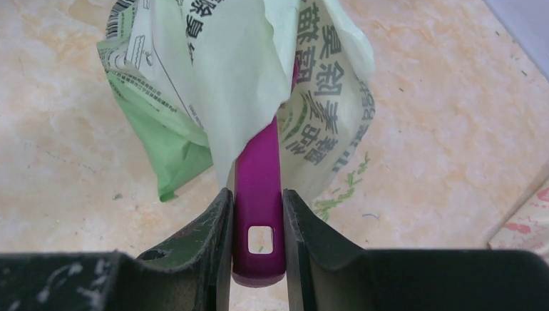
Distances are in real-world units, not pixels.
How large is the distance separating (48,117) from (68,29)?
0.095m

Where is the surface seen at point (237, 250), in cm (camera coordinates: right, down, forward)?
(-1.5, 3.7, 11.9)

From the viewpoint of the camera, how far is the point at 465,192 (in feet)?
1.219

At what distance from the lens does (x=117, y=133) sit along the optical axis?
30.2 centimetres

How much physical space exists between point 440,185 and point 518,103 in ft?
0.579

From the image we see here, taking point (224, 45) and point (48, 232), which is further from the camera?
point (48, 232)

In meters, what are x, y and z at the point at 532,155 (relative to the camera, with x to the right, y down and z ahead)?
(0.338, -0.001, 0.404)

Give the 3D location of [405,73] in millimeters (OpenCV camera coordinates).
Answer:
(164, -103, 386)

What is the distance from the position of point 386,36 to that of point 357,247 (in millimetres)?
377

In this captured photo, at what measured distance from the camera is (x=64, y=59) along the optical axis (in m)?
0.304

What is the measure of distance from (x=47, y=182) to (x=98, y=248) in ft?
0.254

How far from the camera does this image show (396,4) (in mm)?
404

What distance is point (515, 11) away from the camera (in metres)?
0.436

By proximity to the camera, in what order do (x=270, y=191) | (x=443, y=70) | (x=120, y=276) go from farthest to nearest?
(x=443, y=70) > (x=270, y=191) > (x=120, y=276)

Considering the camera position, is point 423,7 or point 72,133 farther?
point 423,7

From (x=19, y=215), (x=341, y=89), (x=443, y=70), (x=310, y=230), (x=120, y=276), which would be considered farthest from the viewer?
(x=443, y=70)

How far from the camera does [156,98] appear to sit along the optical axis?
238 mm

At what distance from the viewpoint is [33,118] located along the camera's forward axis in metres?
0.288

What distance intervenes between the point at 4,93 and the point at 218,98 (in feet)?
0.888

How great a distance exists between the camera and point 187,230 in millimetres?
94

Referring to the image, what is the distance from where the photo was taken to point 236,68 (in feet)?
0.494

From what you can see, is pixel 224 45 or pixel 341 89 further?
pixel 341 89

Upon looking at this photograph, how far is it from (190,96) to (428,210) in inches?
11.97
